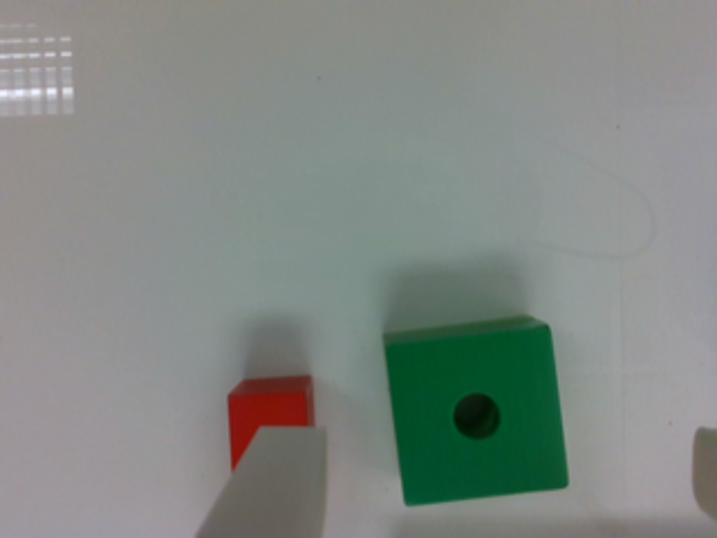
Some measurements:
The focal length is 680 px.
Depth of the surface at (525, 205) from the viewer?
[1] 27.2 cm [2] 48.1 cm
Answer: 1
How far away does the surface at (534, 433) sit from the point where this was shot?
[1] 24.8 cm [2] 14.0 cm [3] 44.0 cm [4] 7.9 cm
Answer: 1
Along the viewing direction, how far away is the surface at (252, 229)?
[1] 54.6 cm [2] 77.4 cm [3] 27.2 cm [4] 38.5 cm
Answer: 3
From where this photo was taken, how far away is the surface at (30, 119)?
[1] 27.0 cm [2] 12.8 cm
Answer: 1
